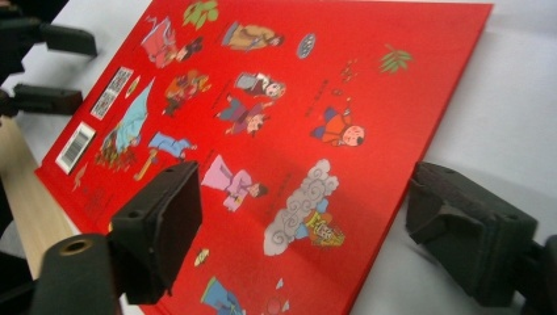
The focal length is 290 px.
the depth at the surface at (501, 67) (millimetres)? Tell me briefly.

108 millimeters or so.

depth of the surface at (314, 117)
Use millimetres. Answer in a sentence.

The depth is 126 millimeters.

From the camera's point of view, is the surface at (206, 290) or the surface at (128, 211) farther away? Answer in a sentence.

I'd go with the surface at (206, 290).

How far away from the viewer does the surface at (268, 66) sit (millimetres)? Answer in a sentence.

The surface at (268, 66) sits about 164 millimeters away.

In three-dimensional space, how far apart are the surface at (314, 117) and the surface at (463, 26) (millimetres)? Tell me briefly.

Somewhere around 63 millimeters.

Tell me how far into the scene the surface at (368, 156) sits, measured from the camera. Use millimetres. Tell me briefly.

100 millimeters or so.

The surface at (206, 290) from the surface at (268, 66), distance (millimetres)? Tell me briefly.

Best guess: 119 millimeters.

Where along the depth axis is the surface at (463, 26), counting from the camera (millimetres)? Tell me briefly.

Close to 102 millimeters.

